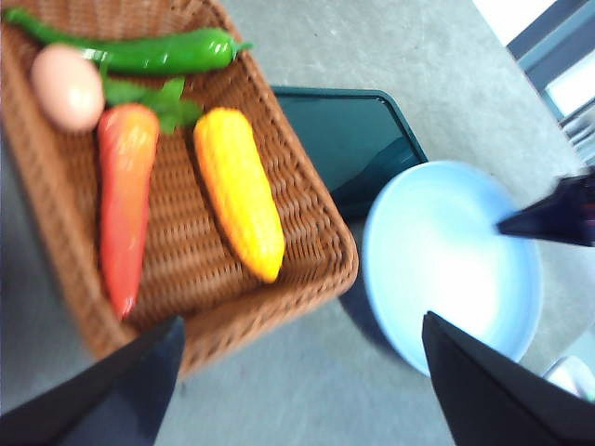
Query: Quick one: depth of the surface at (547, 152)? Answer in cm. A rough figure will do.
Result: 81 cm.
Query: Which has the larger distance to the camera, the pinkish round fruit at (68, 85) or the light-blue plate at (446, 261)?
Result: My answer is the light-blue plate.
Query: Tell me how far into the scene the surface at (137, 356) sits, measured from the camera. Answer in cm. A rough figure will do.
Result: 10 cm from the camera.
